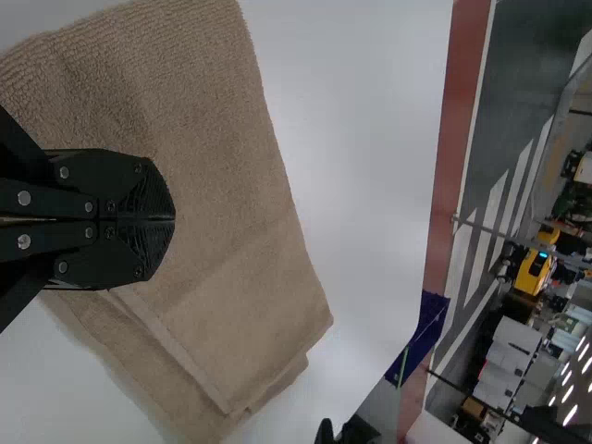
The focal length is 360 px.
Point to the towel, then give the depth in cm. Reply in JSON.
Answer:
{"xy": [203, 139], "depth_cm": 25.2}

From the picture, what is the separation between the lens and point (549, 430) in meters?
4.041

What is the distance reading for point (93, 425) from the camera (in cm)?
27.7

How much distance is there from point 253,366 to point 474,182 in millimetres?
3812

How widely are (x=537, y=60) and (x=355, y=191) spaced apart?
4.529m

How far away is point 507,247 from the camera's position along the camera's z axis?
21.610 ft

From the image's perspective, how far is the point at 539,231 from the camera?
8055 millimetres

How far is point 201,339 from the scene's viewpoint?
310 millimetres

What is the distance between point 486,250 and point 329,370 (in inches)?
215.31

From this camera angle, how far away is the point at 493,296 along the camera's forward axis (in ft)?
23.922

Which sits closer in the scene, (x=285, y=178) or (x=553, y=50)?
(x=285, y=178)

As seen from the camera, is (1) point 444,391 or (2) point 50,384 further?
(1) point 444,391

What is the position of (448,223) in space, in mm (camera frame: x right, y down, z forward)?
(1486, 48, 3525)

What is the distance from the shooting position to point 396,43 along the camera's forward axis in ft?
1.304

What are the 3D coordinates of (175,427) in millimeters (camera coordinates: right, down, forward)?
(-111, 194, 334)

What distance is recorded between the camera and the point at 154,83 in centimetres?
21.5

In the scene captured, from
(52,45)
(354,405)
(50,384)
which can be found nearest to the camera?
(52,45)

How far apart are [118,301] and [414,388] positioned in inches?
231.63
